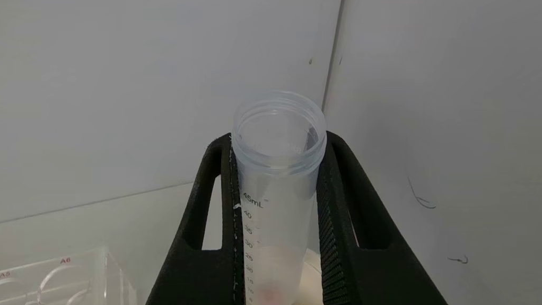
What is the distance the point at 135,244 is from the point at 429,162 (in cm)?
24.7

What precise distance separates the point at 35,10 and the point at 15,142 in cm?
11.1

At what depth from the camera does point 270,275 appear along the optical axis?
0.190 m

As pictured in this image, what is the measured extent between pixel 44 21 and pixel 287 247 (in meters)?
0.198

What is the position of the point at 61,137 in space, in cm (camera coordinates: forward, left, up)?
(26.2, 16.7, 1.2)

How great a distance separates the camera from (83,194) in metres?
0.313

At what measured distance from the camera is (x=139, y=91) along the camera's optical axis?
0.258 m

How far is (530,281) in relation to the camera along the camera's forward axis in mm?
161

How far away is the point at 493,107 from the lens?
0.526 feet

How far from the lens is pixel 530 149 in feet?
0.485

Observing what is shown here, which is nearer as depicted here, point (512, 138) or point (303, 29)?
point (512, 138)

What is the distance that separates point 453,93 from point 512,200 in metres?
0.057

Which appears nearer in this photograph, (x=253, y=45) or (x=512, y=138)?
(x=512, y=138)

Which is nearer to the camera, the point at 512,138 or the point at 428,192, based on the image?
the point at 512,138

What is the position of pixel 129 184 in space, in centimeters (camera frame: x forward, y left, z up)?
(32.5, 13.7, -3.1)

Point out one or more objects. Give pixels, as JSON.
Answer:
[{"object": "clear plastic test tube", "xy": [277, 175]}]

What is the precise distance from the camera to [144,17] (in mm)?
222

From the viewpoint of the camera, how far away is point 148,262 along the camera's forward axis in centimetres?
29.1
